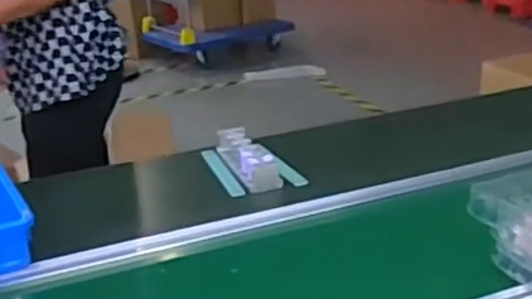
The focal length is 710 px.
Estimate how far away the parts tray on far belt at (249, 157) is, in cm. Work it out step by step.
Endpoints: (224, 129), (272, 191)
Physical span ≈ 13.7 cm
Apparent span = √((272 − 224)² + (191 − 129)²) = 78 px
Depth = focal length × physical span / apparent span = 710 × 13.7 / 78 = 124.7 cm
